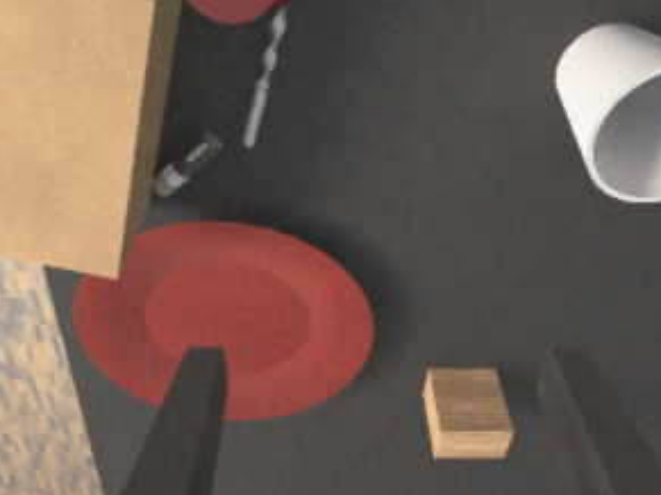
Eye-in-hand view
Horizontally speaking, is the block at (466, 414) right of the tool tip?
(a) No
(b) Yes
b
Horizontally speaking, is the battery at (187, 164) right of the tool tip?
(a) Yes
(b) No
b
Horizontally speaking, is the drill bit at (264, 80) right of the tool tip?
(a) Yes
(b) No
b
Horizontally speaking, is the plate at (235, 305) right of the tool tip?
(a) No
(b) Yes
a
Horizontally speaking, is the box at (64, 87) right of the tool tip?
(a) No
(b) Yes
a
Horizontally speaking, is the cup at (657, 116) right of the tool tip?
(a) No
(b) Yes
b
